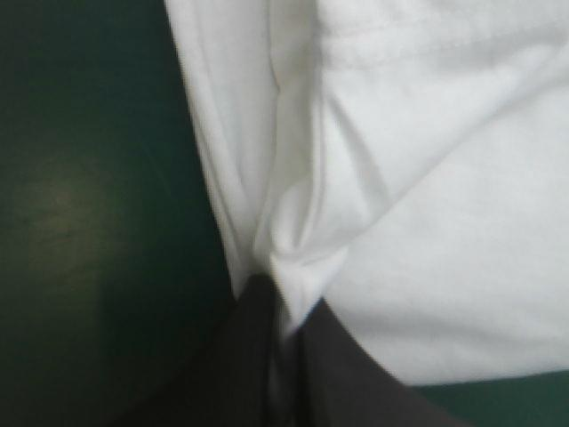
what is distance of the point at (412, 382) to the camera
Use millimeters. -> roughly 123 millimeters
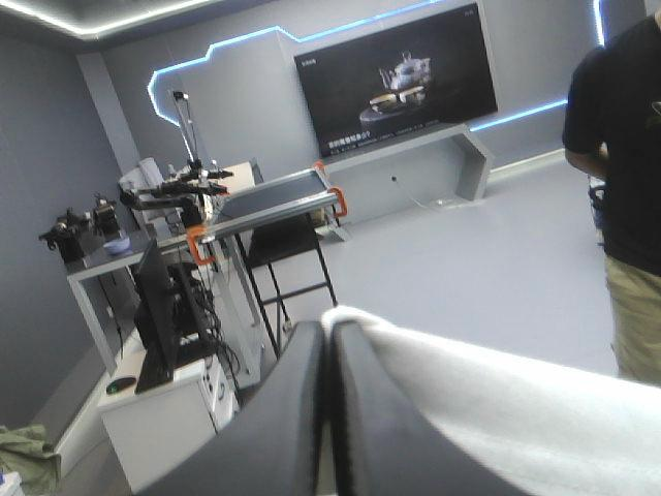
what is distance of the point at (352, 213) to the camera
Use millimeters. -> roughly 5495 millimeters
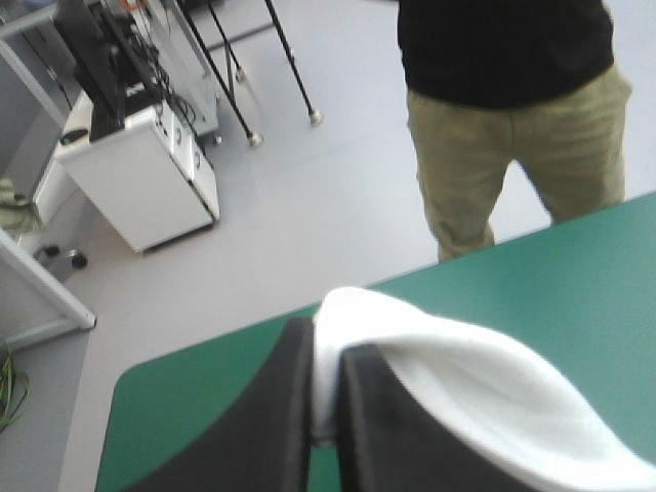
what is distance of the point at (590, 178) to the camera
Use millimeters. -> roughly 919 millimeters
